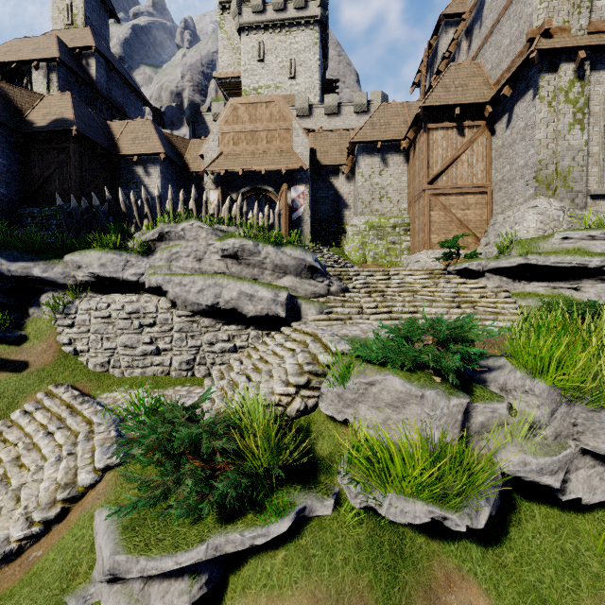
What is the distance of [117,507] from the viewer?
10.3ft

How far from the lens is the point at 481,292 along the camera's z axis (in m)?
11.0

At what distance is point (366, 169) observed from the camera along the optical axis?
1756 cm

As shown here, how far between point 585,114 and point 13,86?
27.2m

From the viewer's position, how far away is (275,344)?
908 cm

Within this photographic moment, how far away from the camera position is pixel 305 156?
17781 millimetres

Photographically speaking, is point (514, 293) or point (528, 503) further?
point (514, 293)

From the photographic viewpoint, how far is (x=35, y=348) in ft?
32.4

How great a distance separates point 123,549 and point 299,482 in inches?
88.6

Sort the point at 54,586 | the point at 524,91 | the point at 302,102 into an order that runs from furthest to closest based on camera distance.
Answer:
1. the point at 302,102
2. the point at 524,91
3. the point at 54,586

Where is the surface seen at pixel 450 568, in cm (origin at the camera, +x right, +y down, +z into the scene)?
(198, 356, 405)

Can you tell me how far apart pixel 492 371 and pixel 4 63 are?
30.2 meters

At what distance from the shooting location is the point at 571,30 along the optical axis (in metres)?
11.0

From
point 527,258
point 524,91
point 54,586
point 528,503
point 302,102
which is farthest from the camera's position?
point 302,102

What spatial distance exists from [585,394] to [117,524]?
6.20 m

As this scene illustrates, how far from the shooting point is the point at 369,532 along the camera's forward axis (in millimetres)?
4059

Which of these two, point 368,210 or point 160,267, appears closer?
point 160,267

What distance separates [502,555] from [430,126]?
15.8 metres

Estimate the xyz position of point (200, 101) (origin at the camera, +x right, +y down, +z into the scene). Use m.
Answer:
(-26.71, -52.79, 79.50)

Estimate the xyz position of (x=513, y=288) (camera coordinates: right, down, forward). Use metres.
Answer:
(7.56, -0.49, 10.82)

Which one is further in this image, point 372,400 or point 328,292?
point 328,292

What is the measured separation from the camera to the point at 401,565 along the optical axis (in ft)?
12.9

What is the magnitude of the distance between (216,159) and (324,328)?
46.3 feet
